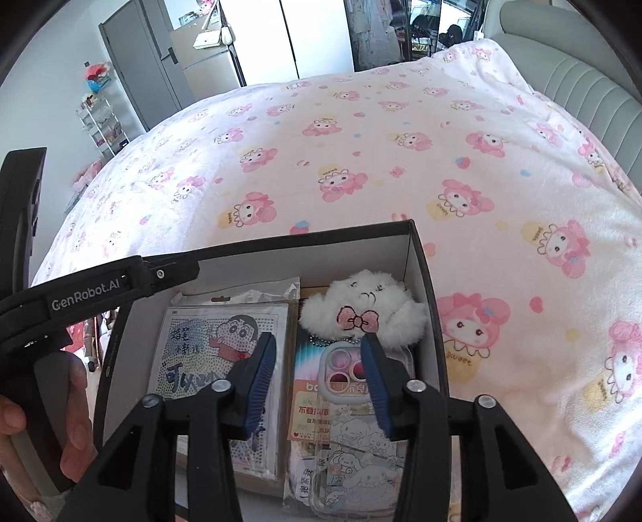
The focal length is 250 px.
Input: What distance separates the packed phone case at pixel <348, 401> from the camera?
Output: roughly 6.8in
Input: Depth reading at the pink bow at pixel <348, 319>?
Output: roughly 7.8in
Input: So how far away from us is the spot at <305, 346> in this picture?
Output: roughly 8.4in
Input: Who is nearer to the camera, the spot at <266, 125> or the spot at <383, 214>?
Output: the spot at <383, 214>
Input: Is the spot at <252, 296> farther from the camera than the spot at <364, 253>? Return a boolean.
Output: true
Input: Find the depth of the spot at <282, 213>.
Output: roughly 14.5in
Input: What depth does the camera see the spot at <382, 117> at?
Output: roughly 19.3in
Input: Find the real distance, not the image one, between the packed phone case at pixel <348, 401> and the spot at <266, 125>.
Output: roughly 24.3in
